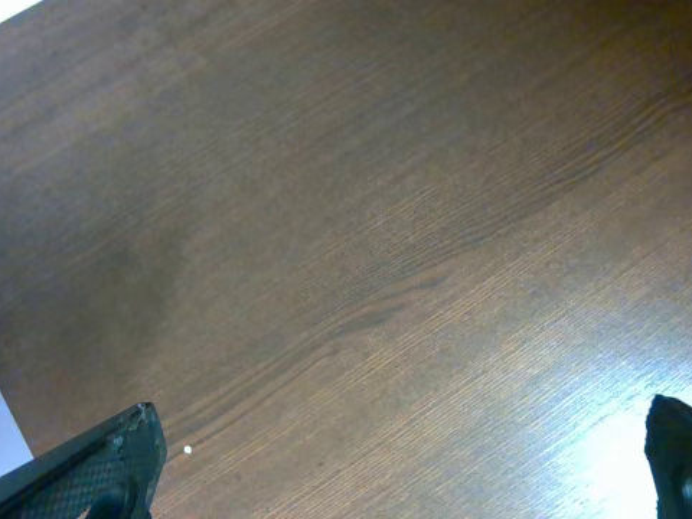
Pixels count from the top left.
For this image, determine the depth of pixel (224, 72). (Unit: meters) 0.422 m
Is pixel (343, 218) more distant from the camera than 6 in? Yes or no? yes
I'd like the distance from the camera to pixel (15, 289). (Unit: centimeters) 39.3 cm
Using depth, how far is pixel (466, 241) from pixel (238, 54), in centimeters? 26.2 cm
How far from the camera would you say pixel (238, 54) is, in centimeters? 42.5 cm
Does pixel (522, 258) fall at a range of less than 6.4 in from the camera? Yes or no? no
